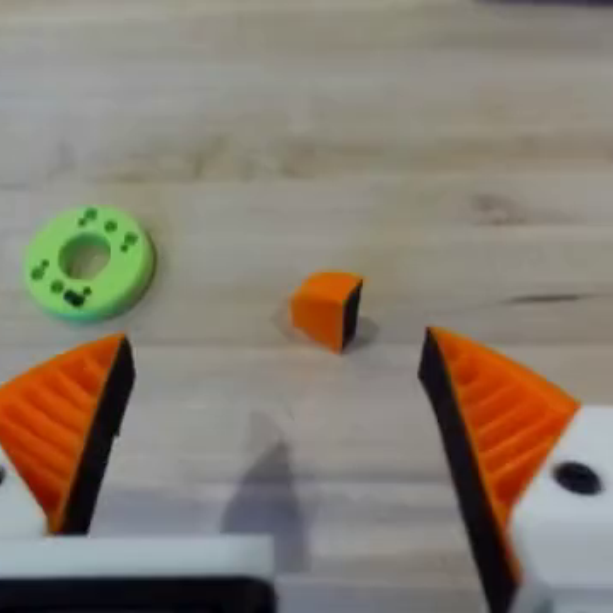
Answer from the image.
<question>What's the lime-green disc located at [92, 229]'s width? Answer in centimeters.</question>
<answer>9.2 cm</answer>
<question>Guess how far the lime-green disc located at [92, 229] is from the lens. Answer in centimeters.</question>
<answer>44.6 cm</answer>
